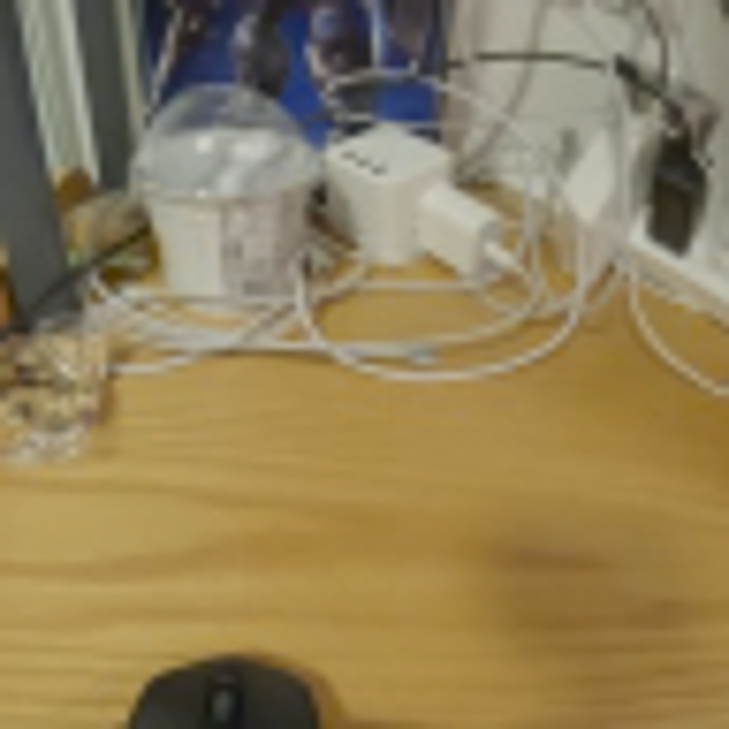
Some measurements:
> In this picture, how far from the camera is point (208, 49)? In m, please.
Somewhere near 0.373 m.
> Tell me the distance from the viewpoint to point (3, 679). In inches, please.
Depth: 7.5 in.
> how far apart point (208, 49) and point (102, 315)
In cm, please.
About 18.4 cm apart.
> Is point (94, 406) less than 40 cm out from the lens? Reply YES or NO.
YES
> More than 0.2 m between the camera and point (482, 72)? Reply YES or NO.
YES
